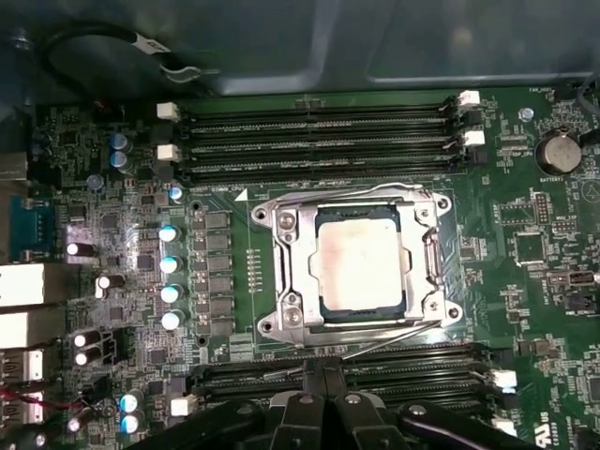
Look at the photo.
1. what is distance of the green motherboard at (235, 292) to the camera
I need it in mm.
185 mm.
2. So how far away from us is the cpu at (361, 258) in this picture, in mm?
182 mm.
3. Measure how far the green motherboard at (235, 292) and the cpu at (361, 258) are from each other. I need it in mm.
64 mm.
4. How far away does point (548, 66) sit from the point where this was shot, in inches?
7.4 in.
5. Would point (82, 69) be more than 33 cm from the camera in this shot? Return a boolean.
False
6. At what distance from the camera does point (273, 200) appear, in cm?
19.0 cm.
